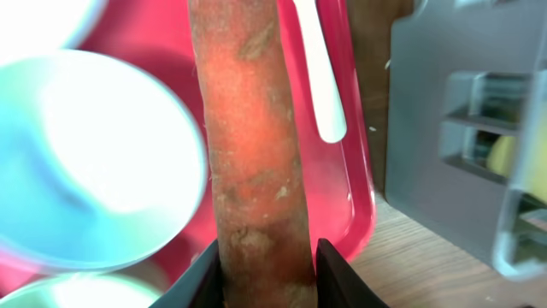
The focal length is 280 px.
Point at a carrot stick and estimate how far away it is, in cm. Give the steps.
Position in the image: (259, 198)
Edges: (209, 159), (297, 147)
Span in pixels = √((297 - 209)² + (159 - 147)²) = 89 px
Physical span ≈ 2.6 cm
Distance from the camera = focal length · physical span / span in pixels = 280 · 2.6 / 89 = 8.2 cm
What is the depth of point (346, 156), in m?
0.228
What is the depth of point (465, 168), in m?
0.177
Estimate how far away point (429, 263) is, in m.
0.308
